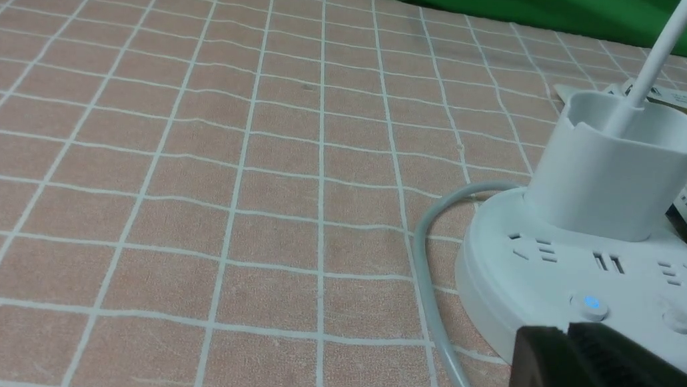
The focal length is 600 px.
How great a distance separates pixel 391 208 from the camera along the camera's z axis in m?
0.362

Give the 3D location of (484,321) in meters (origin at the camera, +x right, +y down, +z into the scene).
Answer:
(0.068, 0.062, 0.288)

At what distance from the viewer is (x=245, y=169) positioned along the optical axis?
1.213 ft

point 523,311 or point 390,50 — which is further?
point 390,50

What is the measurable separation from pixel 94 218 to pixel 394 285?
16.1 cm

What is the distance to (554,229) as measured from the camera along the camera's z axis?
319 mm

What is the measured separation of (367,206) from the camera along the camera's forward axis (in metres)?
0.361

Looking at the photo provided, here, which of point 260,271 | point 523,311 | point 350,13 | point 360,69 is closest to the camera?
point 523,311

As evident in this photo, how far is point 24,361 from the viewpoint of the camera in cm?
24.3

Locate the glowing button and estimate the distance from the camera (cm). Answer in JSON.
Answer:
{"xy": [592, 304], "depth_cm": 27.2}

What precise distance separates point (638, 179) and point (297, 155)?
0.649 ft

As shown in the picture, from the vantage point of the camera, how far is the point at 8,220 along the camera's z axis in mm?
305

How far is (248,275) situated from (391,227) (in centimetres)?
9.2

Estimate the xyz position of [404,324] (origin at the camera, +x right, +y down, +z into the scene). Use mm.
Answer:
(30, 63, 289)

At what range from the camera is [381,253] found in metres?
0.329

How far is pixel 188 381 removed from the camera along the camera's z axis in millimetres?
248

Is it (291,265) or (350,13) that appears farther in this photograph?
(350,13)

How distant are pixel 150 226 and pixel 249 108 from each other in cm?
13.8
